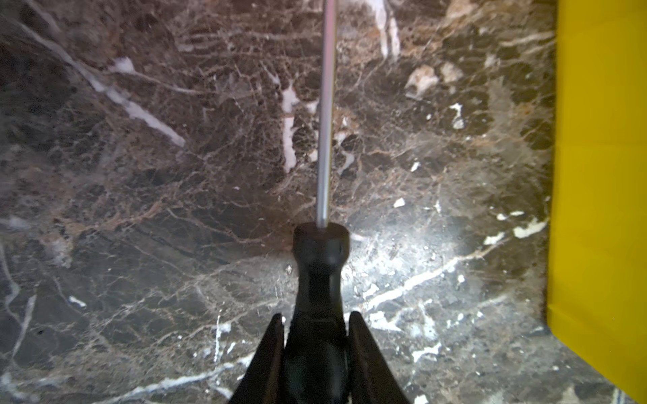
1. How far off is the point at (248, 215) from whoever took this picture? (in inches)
around 4.8 in
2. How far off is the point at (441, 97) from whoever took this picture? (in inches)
around 4.5 in
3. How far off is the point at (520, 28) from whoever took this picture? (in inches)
around 4.2 in
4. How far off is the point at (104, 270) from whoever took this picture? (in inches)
around 5.0 in
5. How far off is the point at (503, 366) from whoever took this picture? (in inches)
around 5.7 in
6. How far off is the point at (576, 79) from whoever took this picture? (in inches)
around 4.1 in
